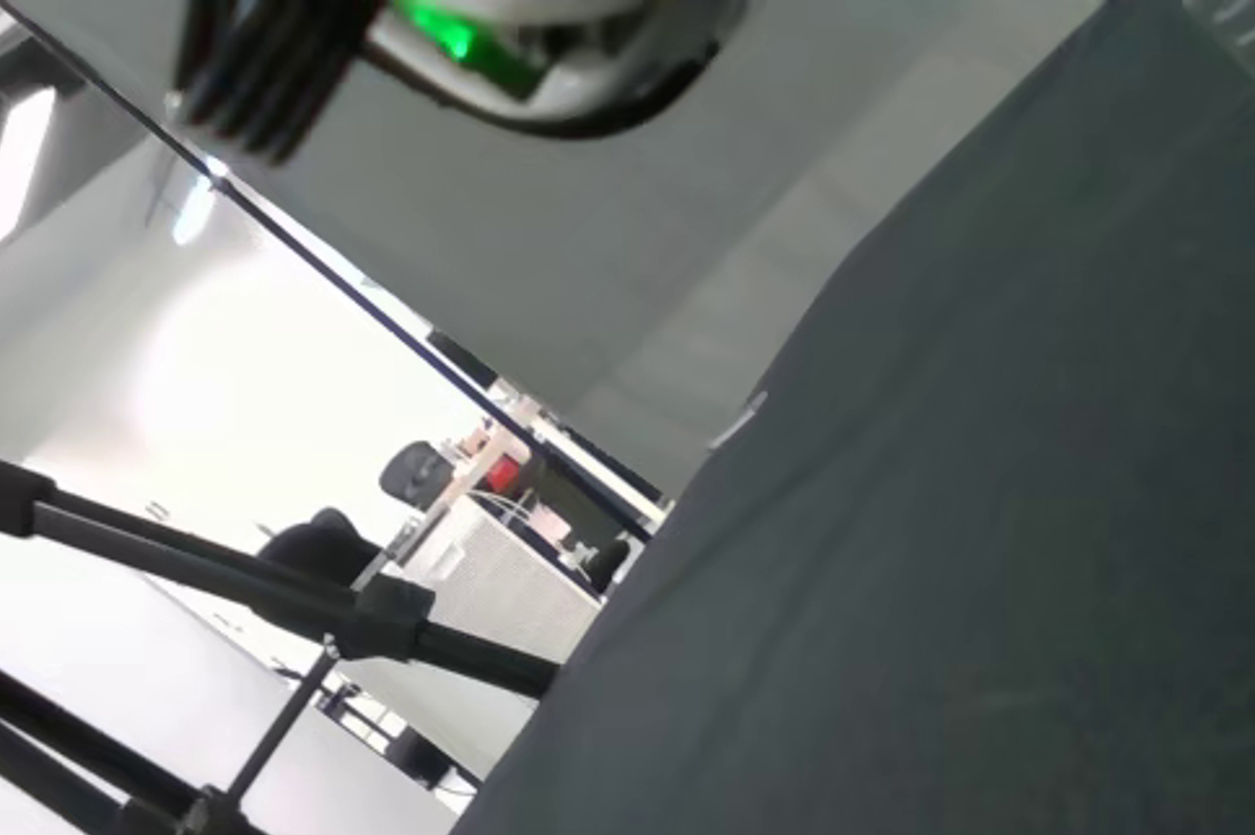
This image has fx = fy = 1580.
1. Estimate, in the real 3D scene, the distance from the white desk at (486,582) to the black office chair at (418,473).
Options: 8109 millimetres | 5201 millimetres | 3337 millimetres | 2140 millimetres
3337 millimetres
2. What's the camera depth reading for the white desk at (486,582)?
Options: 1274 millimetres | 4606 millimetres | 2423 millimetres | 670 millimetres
2423 millimetres
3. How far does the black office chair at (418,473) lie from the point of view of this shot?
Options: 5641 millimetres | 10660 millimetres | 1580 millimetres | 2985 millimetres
5641 millimetres
